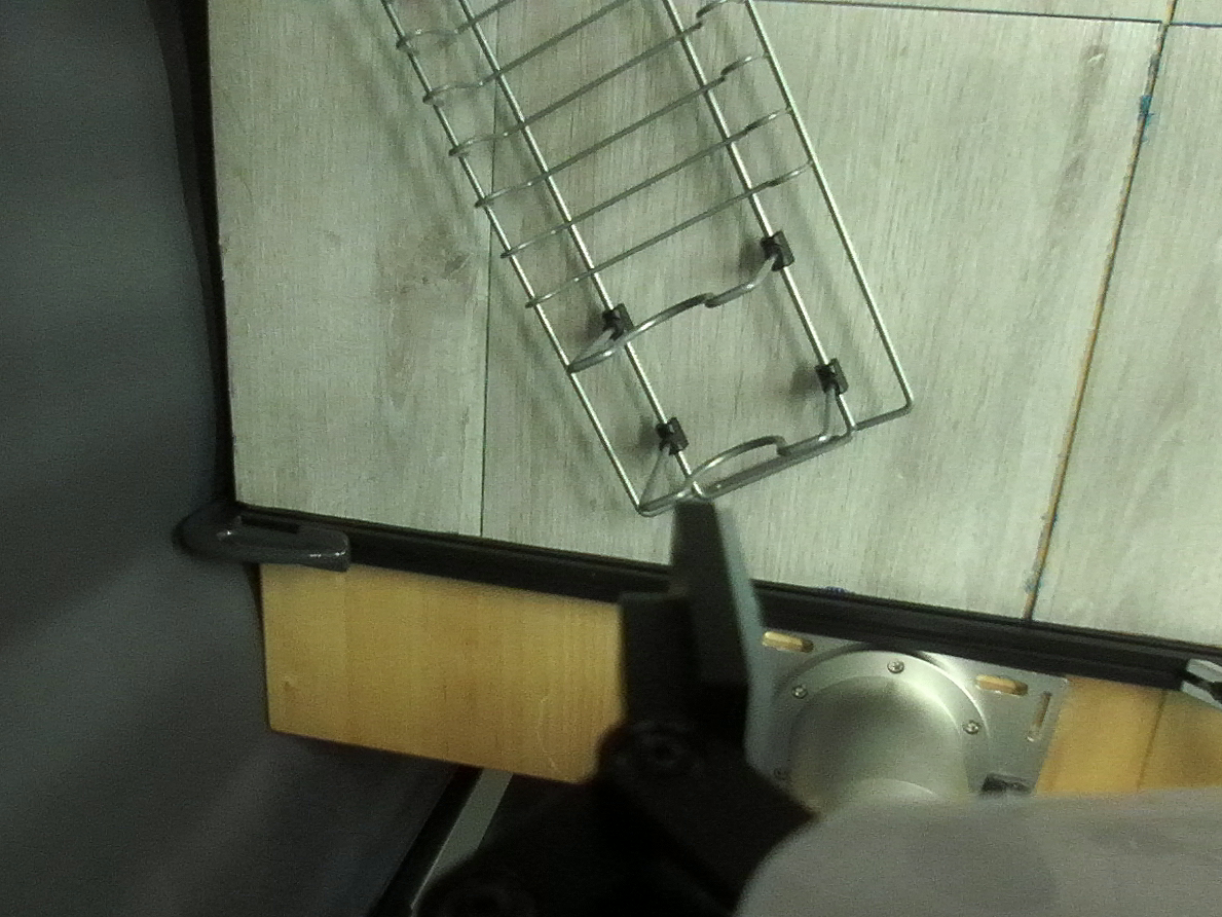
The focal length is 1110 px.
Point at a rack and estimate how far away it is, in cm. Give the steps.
Position in the image: (559, 117)
Edge pixels: (509, 266), (809, 140)
Span in the image = √((809 − 509)² + (266 − 140)²) = 325 px
True span ≈ 16.6 cm
Distance = focal length × true span / span in the image = 1110 × 16.6 / 325 = 56.7 cm
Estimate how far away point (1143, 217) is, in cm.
52.2
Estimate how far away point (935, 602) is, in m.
0.614
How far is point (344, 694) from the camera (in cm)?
72.2
